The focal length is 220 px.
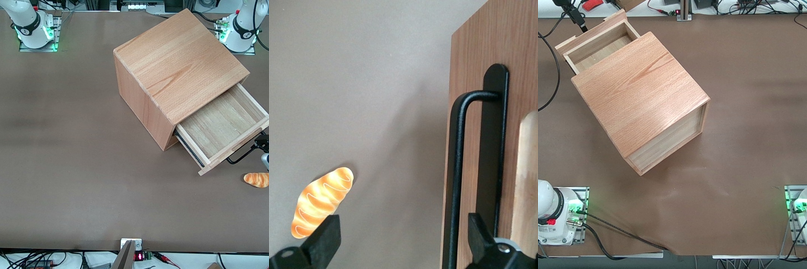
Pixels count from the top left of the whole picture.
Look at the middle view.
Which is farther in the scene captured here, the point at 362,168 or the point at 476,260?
the point at 362,168

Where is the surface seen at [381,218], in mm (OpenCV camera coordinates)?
(-41, 161, 417)

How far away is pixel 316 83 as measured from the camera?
379 millimetres

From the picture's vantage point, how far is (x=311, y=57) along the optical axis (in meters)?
0.37

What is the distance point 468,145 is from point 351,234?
0.32 meters

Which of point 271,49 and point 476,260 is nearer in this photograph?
point 476,260

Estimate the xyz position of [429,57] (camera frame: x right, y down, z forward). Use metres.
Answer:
(0.049, -0.145, 0.408)

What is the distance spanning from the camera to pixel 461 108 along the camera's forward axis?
5.82 inches

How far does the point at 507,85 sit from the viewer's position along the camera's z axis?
0.15 metres

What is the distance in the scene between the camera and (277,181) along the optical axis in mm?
382

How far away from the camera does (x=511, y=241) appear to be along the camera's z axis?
0.11 m

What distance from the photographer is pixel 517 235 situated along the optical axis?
14.0 cm

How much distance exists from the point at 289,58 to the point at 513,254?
404mm

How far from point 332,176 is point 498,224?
295 millimetres

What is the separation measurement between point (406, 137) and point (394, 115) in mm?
48

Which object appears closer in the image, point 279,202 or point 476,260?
point 476,260

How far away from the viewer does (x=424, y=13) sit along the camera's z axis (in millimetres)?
399
